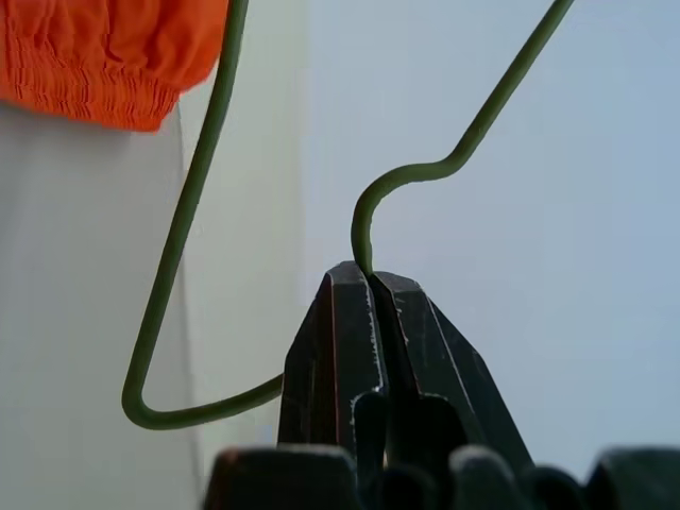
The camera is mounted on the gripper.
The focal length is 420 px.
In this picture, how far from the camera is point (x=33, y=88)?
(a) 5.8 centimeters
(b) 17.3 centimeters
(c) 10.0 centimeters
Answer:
b
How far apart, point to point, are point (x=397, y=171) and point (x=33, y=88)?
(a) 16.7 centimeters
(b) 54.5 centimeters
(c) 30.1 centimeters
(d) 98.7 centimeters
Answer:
a
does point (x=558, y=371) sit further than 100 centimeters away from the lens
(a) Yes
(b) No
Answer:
b
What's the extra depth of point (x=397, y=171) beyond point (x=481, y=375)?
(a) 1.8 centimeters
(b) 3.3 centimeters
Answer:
b
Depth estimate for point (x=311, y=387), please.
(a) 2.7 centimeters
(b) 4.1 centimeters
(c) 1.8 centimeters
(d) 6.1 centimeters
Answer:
d
